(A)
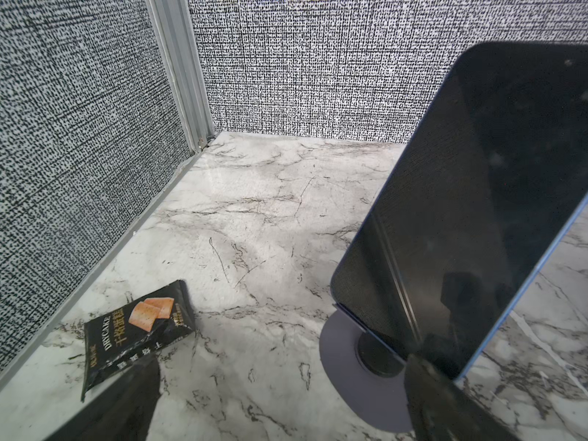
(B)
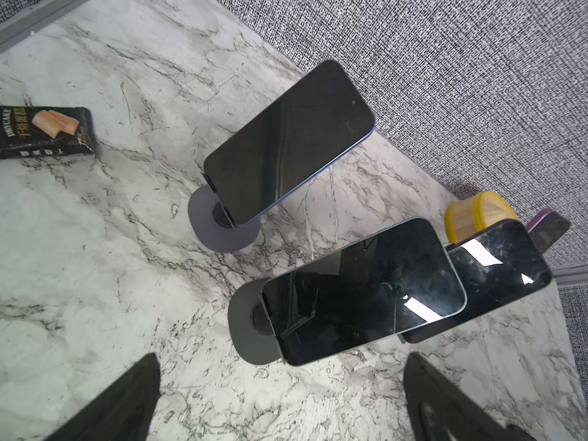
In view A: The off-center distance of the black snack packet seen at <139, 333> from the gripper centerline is 10 cm to the left.
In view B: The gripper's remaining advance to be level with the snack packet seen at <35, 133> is 16 cm.
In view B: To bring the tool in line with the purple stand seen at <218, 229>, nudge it left.
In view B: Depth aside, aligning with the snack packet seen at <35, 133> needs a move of 21 cm to the left and 6 cm up.
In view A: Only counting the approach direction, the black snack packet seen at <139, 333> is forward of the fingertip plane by 6 cm.
